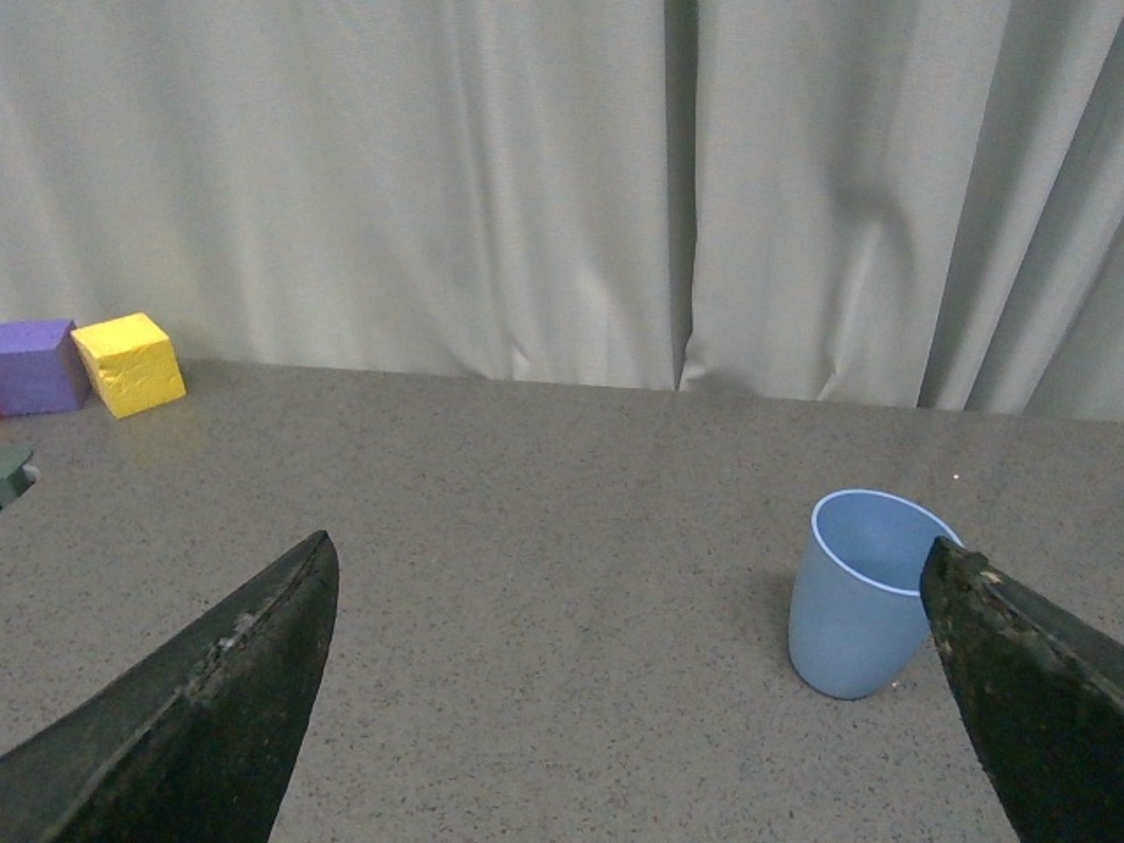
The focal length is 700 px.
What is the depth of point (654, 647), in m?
0.422
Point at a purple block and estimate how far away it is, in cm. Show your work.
Location: (37, 367)
Opposite edges: (45, 320), (45, 413)
Size in pixels = 413 - 320 = 93 px
Real size ~ 8.2 cm
Depth = focal length * real size / size in pixels = 700 * 8.2 / 93 = 61.7 cm
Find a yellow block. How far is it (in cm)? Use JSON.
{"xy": [129, 364], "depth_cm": 59.5}
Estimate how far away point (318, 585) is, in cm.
8.9
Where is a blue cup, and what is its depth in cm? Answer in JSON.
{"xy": [861, 594], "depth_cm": 33.5}
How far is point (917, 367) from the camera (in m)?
0.644
